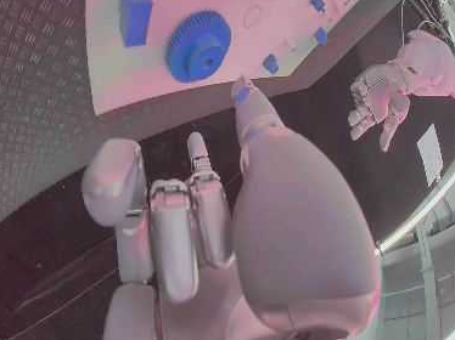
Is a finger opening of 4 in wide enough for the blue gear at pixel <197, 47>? yes
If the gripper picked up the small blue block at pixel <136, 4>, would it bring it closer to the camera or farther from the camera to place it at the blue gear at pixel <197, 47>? farther
